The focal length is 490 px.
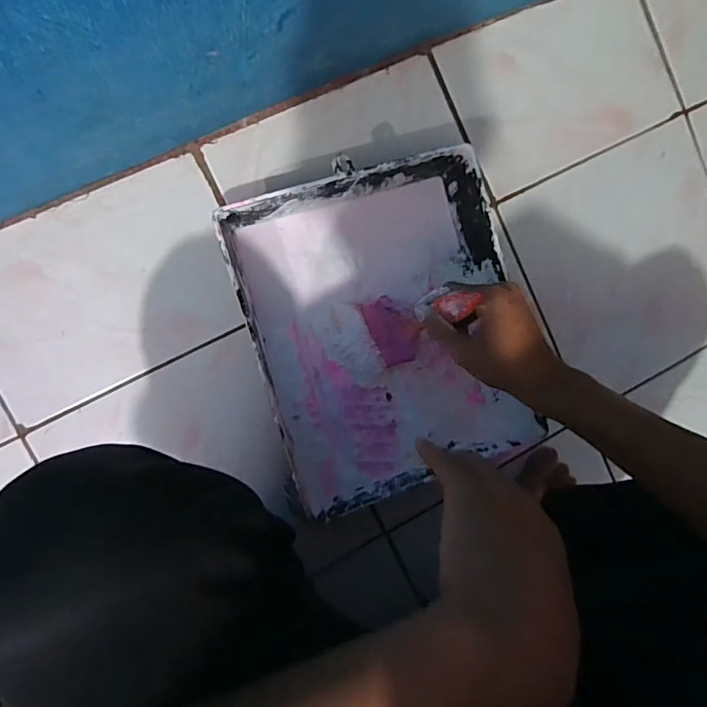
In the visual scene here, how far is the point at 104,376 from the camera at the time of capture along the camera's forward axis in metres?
0.52

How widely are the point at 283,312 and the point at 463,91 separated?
0.35m

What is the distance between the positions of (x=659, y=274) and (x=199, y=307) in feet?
1.95

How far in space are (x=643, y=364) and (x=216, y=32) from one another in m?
0.63

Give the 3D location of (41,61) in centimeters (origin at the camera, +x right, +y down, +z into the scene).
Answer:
(-19.2, -18.0, 28.5)

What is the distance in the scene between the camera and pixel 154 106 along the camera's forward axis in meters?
0.41

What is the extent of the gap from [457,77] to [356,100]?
0.13 meters

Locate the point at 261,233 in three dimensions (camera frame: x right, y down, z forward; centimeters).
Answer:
(-10.3, -13.3, 53.3)

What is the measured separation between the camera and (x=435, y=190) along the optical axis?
58.0cm

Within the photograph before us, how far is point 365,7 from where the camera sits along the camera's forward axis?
417 millimetres

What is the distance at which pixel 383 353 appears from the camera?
1.760 ft

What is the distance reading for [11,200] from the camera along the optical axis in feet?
1.48

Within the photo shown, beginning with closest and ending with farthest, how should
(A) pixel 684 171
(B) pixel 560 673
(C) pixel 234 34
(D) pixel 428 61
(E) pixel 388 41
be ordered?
(B) pixel 560 673 < (C) pixel 234 34 < (E) pixel 388 41 < (D) pixel 428 61 < (A) pixel 684 171

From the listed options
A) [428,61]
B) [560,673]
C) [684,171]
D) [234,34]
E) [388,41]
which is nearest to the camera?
[560,673]

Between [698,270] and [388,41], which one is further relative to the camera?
[698,270]

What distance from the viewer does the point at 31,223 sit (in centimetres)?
49.4

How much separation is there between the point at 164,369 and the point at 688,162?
27.98 inches

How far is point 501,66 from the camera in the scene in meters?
0.60

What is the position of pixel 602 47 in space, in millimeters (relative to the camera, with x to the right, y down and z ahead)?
(310, -385, 623)

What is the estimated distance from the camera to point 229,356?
0.56 m

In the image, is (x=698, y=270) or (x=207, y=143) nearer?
(x=207, y=143)

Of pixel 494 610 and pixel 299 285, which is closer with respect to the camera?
pixel 494 610

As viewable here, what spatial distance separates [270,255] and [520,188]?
0.32 meters
